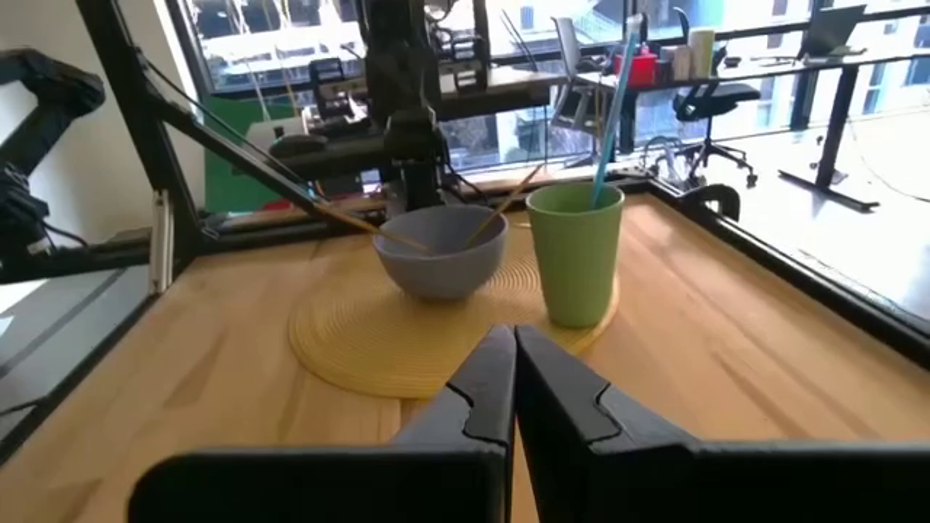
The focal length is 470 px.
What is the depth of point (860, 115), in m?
3.744
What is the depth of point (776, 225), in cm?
261.8
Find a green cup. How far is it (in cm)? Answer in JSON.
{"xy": [576, 230], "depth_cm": 38.9}
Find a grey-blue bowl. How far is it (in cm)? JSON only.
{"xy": [443, 275], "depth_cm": 47.1}
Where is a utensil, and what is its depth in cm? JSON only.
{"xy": [491, 217], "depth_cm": 53.6}
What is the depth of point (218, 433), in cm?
37.1
